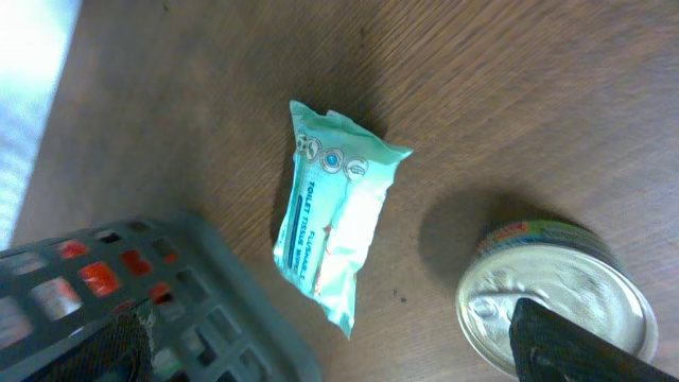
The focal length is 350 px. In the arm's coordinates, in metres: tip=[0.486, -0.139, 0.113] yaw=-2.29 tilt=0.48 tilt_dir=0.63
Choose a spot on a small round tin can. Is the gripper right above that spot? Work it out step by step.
Small round tin can: pixel (547, 263)
Going straight down, the gripper lands at: (432, 191)
Gap right in the picture ≈ 0.058 m
Gap up in the picture ≈ -0.013 m
Picture right, in the arm's axes = (cos(yaw), sin(yaw)) = (cos(-2.29), sin(-2.29)) = (-0.659, -0.752)
Picture up, in the arm's axes = (-sin(yaw), cos(yaw)) = (0.752, -0.659)
Move = gap right × picture right + gap up × picture up = 0.058 × (-0.659, -0.752) + (-0.013) × (0.752, -0.659) = (-0.048, -0.035) m
Target = tip + move = (0.486, -0.139) + (-0.048, -0.035) = (0.438, -0.174) m
Length of the move = √((-0.048)² + (-0.035)²) = 0.059 m
Lined up (within 0.02 m)? 0.059 ≥ 0.02, so no
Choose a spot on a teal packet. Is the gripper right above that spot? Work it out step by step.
Teal packet: pixel (345, 159)
Going straight down, the gripper lands at: (432, 191)
Gap right in the picture ≈ -0.039 m
Gap up in the picture ≈ 0.022 m
Picture right, in the arm's axes = (cos(yaw), sin(yaw)) = (cos(-2.29), sin(-2.29)) = (-0.659, -0.752)
Picture up, in the arm's axes = (-sin(yaw), cos(yaw)) = (0.752, -0.659)
Move = gap right × picture right + gap up × picture up = -0.039 × (-0.659, -0.752) + 0.022 × (0.752, -0.659) = (0.042, 0.015) m
Target = tip + move = (0.486, -0.139) + (0.042, 0.015) = (0.528, -0.124) m
Length of the move = √(0.042² + 0.015²) = 0.045 m
Lined up (within 0.02 m)? 0.045 ≥ 0.02, so no
